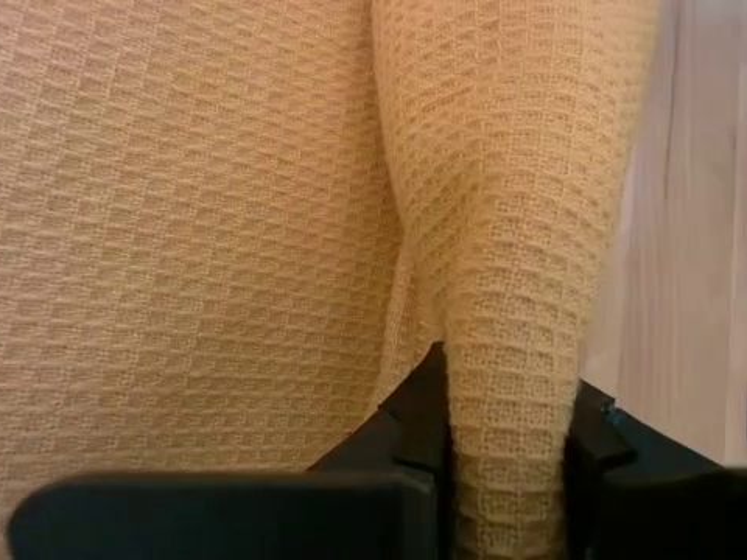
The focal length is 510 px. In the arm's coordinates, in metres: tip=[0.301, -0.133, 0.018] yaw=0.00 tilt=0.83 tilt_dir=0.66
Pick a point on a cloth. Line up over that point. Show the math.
Cloth: pixel (512, 280)
Going straight down, the gripper lands at: (419, 369)
Gap right in the image ~ -0.022 m (measured parallel to the ground, though from here the point appears right of the landing spot)
Gap up in the image ~ 0.015 m
Image right, in the arm's axes = (cos(yaw), sin(yaw)) = (cos(0.00), sin(0.00)) = (1.000, 0.000)
Image up, in the arm's axes = (-sin(yaw), cos(yaw)) = (0.000, 1.000)
Move = gap right * image right + gap up * image up = -0.022 * (1.000, 0.000) + 0.015 * (0.000, 1.000) = (-0.022, 0.015) m
Goal = tip + move = (0.301, -0.133) + (-0.022, 0.015) = (0.279, -0.118) m
Length of the move = sqrt((-0.022)**2 + 0.015**2) = 0.027 m
Lined up to begin with (within 0.02 m)? 0.027 >= 0.02, so no
